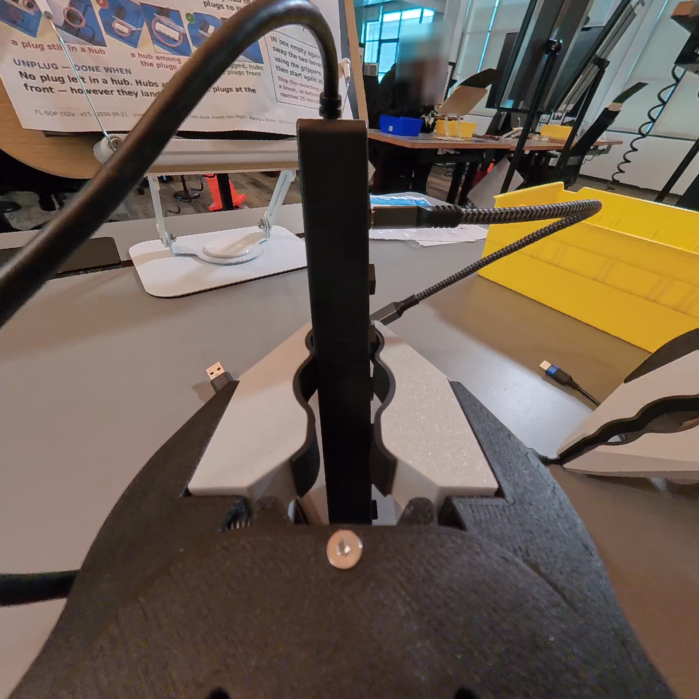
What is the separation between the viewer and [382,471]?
0.074 metres

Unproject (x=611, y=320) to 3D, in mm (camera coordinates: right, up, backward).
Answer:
(288, 32, -322)

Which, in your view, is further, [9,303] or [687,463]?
[687,463]

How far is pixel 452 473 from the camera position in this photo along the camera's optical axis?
0.067m

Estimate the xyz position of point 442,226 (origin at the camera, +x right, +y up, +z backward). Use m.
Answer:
(0.039, 0.051, -0.122)

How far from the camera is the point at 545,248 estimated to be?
1.113ft

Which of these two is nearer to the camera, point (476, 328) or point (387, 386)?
point (387, 386)

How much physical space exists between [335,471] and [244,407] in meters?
0.053

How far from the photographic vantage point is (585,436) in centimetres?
19.2

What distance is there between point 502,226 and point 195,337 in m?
0.375

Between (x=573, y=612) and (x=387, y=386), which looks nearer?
(x=573, y=612)

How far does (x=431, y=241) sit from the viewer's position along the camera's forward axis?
1.680 ft

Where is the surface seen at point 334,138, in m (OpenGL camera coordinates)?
(-0.004, 0.060, -0.083)

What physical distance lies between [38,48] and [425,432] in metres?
0.335

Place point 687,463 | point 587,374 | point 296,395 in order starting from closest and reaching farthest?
point 296,395
point 687,463
point 587,374

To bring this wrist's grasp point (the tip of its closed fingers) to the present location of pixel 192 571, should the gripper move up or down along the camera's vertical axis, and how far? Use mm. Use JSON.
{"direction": "down", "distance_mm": 50}

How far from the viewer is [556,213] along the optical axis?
0.126 metres

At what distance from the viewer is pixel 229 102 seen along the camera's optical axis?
0.819 ft

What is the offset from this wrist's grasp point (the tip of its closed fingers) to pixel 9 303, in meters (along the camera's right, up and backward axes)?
(-0.059, -0.006, 0.102)

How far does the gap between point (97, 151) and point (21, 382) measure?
0.183m

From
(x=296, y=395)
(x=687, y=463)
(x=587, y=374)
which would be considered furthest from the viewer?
(x=587, y=374)

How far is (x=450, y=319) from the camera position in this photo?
33.3cm

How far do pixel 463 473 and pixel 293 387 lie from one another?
0.052 m

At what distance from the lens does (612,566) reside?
0.159 metres

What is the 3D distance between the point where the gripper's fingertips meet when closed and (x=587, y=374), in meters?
0.261

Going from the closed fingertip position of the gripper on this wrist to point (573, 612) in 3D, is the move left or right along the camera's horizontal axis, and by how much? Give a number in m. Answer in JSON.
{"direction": "right", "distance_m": 0.033}

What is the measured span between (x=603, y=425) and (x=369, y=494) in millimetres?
169
